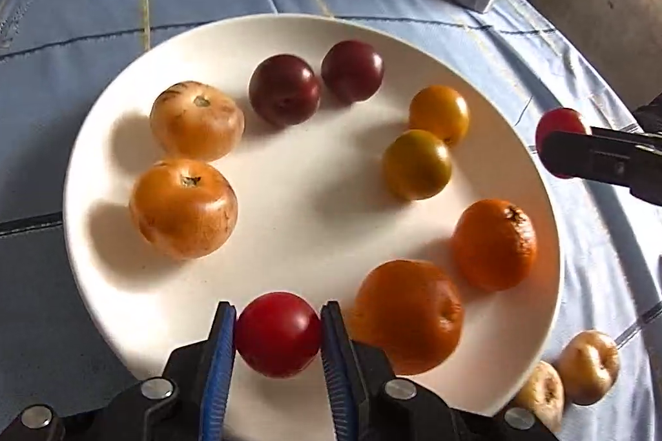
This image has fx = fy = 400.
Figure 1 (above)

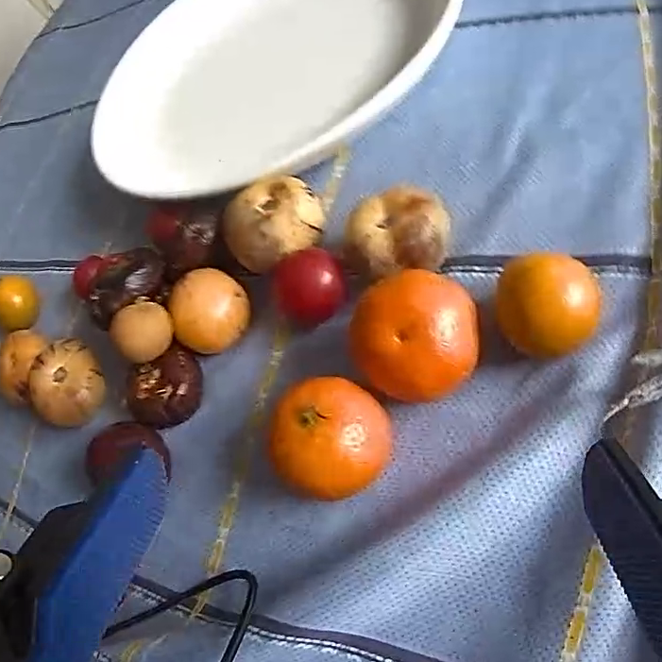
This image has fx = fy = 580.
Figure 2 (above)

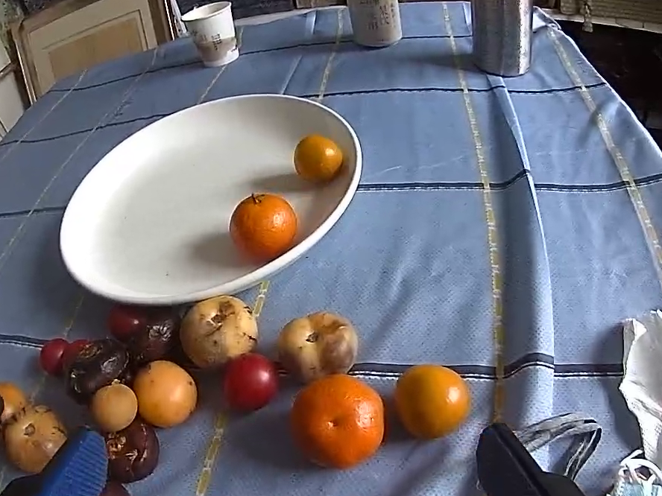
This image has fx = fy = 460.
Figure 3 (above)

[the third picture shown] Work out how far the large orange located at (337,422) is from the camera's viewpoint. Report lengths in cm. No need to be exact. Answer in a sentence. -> That's 21 cm.
